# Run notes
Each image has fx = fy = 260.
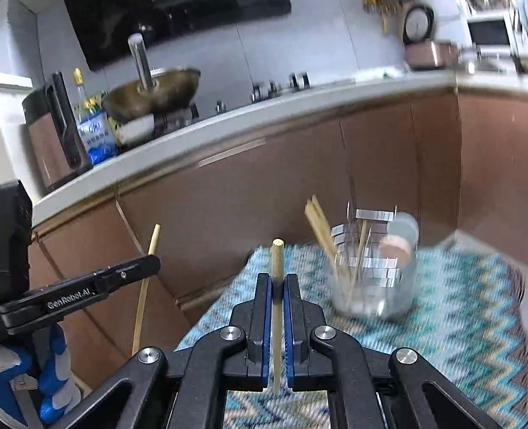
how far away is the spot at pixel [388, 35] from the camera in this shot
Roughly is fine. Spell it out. one hundred thirteen centimetres
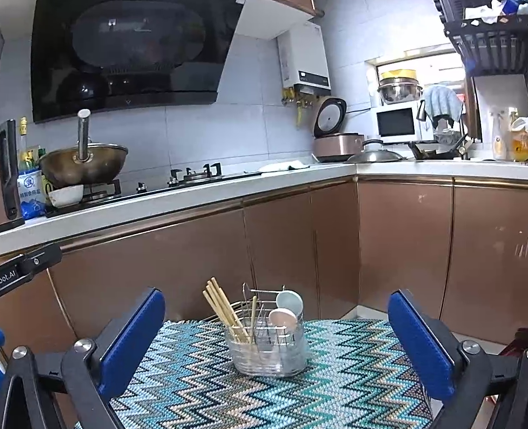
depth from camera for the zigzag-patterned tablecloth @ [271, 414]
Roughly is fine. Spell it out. thirty-four centimetres
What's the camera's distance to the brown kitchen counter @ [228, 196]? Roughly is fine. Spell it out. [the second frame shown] seventy-three centimetres
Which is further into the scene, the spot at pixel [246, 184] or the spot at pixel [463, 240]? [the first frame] the spot at pixel [463, 240]
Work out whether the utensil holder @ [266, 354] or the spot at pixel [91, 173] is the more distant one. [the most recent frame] the spot at pixel [91, 173]
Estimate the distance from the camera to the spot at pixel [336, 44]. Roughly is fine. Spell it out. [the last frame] one hundred fifty-six centimetres
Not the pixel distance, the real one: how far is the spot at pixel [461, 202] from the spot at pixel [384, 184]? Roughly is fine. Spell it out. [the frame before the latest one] fifty-three centimetres
